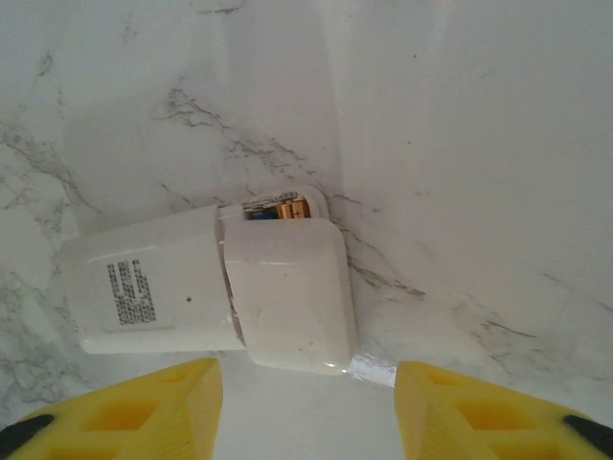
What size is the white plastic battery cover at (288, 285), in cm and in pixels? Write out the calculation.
Real size ≈ 5.0 cm
Opposite edges: (280, 220), (300, 369)
Size in pixels = √((300 − 280)² + (369 − 220)²) = 150 px
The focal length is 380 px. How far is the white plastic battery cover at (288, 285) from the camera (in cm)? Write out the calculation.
Depth = focal length × real size / size in pixels = 380 × 5.0 / 150 = 12.7 cm
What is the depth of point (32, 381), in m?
0.22
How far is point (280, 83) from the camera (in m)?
0.13
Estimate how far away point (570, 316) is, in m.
0.10
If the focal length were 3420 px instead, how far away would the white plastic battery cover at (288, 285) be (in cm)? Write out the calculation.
Depth = focal length × real size / size in pixels = 3420 × 5.0 / 150 = 114.0 cm
